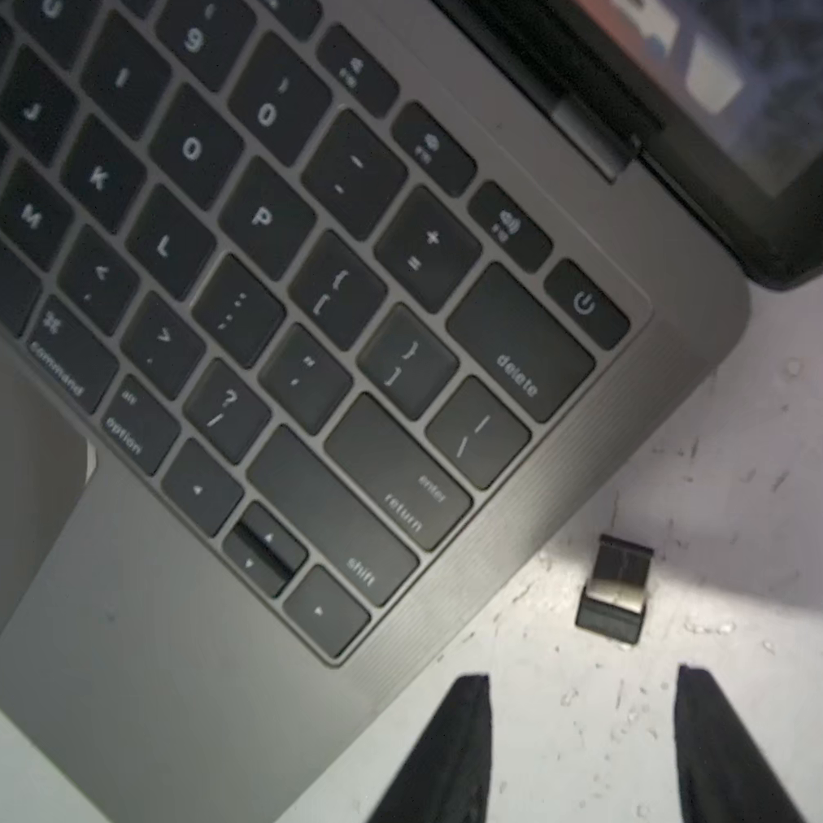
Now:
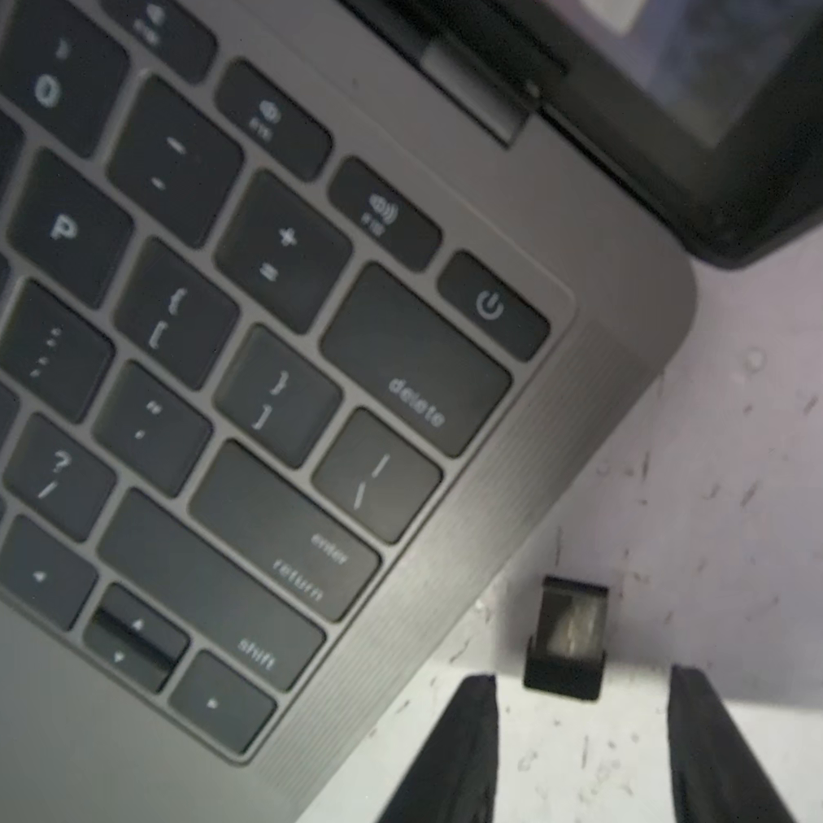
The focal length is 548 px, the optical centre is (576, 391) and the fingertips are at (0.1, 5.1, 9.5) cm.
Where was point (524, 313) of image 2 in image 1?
[610, 312]
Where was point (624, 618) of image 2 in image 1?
[664, 578]
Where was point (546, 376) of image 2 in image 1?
[622, 363]
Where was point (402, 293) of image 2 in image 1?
[516, 288]
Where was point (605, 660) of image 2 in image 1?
[645, 612]
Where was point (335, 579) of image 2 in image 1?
[433, 515]
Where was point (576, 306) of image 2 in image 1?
[653, 309]
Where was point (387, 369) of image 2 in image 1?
[497, 347]
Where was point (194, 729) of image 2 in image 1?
[301, 632]
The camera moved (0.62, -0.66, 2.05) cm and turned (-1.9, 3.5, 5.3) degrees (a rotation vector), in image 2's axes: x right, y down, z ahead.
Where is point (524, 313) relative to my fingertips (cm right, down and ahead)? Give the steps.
Match in image 1: (610, 312)
Lens distortion: small
Without the rotation = (610, 312) rotated by (1.9, -3.5, -5.3) degrees = (568, 292)
Disparity in x = 568 - 524 = 44 px
Pixels from centre = 568 - 576 = -8 px
Depth = (focal length · move right - pixels from centre · move ahead) / disparity = (548 · 0.62 - (-8) · 2.05) / 44 = (339.76 - (-16.4)) / 44 = 356.16 / 44 = 8.1 cm
Right of the camera = (x - centre x) · depth / focal length = (524 - 576) · 8.1 / 548 = -0.8 cm
Down from the camera = (y - centre y) · depth / focal length = (313 - 391) · 8.1 / 548 = -1.2 cm
From the fingertips = (right, down, depth) - fingertips = (-0.8, -1.2, 8.1) - (0.1, 5.1, 9.5) = (-0.9, -6.3, -1.4) cm
Would the fingertips close on that exact spot? no
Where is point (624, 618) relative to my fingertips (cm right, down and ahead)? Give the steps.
Match in image 1: (664, 578)
Lens distortion: small
Without the rotation = (664, 578) rotated by (1.9, -3.5, -5.3) degrees = (645, 549)
Disparity in y = 549 - 618 = -69 px
Pixels from centre = 549 - 391 = 158 px
Depth = (focal length · move down - pixels from centre · move ahead) / disparity = (548 · (-0.66) - 158 · 2.05) / (-69) = (-361.68 - 323.9) / (-69) = -685.58 / (-69) = 9.9 cm
Right of the camera ≈ 0.9 cm
Down from the camera ≈ 3.8 cm
From the fingertips = (right, down, depth) - fingertips = (0.9, 3.8, 9.9) - (0.1, 5.1, 9.5) = (0.8, -1.3, 0.4) cm
Would the fingertips close on that exact spot? maybe
